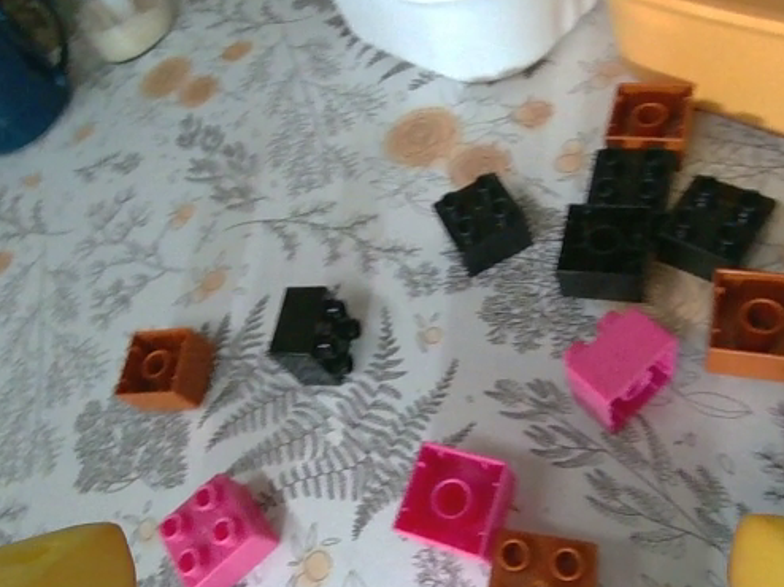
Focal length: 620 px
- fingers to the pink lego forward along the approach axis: 90 millimeters
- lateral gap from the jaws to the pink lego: 10 millimeters to the right
